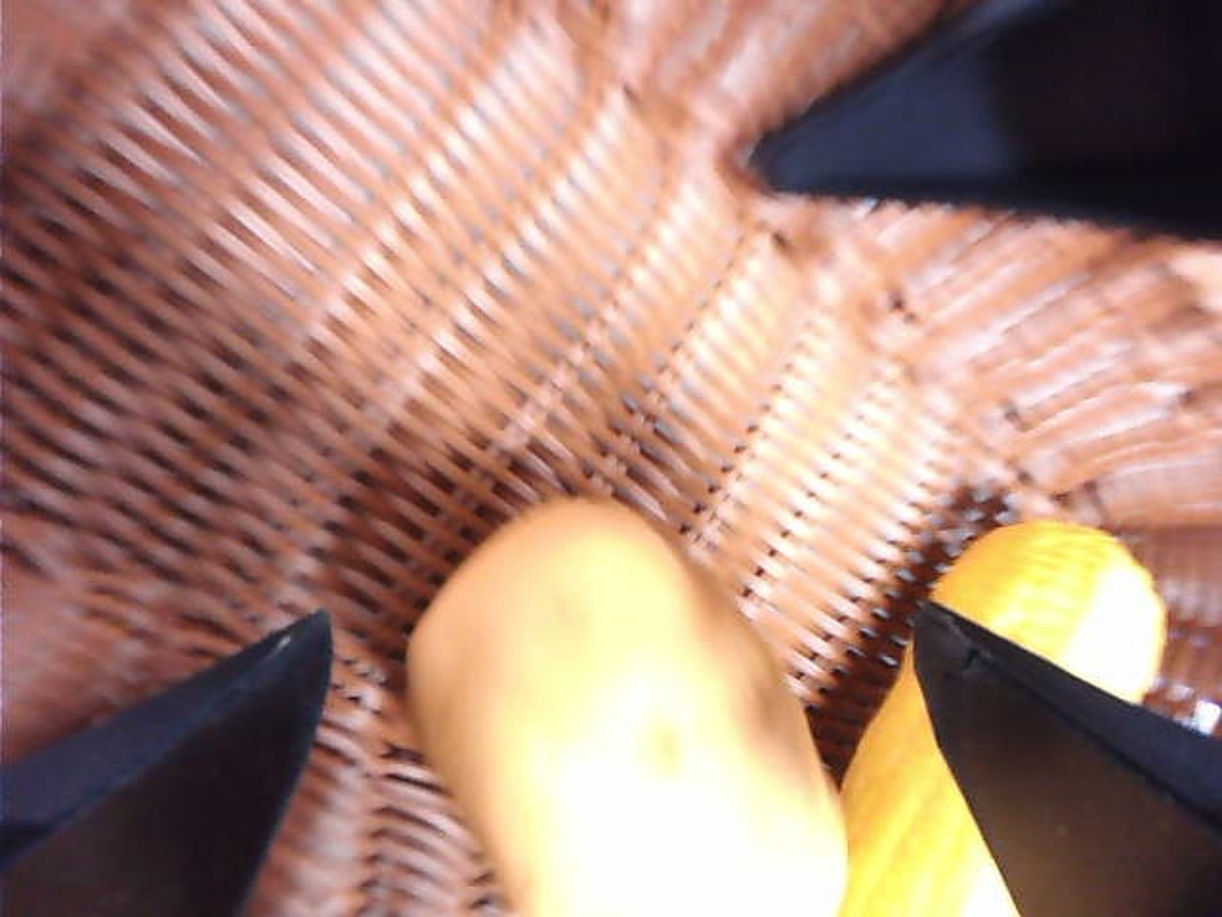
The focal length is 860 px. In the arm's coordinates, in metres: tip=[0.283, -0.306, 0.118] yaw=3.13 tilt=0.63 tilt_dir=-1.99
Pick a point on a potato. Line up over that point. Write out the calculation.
Potato: pixel (611, 726)
Spot straight below the gripper: (611, 636)
Offset right in the picture ≈ -0.001 m
Offset up in the picture ≈ -0.013 m
Picture right, in the arm's axes = (cos(yaw), sin(yaw)) = (cos(3.13), sin(3.13)) = (-1.000, 0.012)
Picture up, in the arm's axes = (-sin(yaw), cos(yaw)) = (-0.012, -1.000)
Move = offset right × picture right + offset up × picture up = -0.001 × (-1.000, 0.012) + (-0.013) × (-0.012, -1.000) = (0.001, 0.013) m
Goal = tip + move = (0.283, -0.306) + (0.001, 0.013) = (0.284, -0.293) m
Distance to move = √(0.001² + 0.013²) = 0.013 m
Lined up before the move (within 0.02 m)? 0.013 < 0.02, so yes
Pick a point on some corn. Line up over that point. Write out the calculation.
Corn: pixel (1032, 612)
Spot straight below the gripper: (611, 636)
Offset right in the picture ≈ 0.097 m
Offset up in the picture ≈ 0.006 m
Picture right, in the arm's axes = (cos(yaw), sin(yaw)) = (cos(3.13), sin(3.13)) = (-1.000, 0.012)
Picture up, in the arm's axes = (-sin(yaw), cos(yaw)) = (-0.012, -1.000)
Move = offset right × picture right + offset up × picture up = 0.097 × (-1.000, 0.012) + 0.006 × (-0.012, -1.000) = (-0.097, -0.005) m
Goal = tip + move = (0.283, -0.306) + (-0.097, -0.005) = (0.186, -0.311) m
Distance to move = √((-0.097)² + (-0.005)²) = 0.097 m
Lined up before the move (within 0.02 m)? 0.097 ≥ 0.02, so no
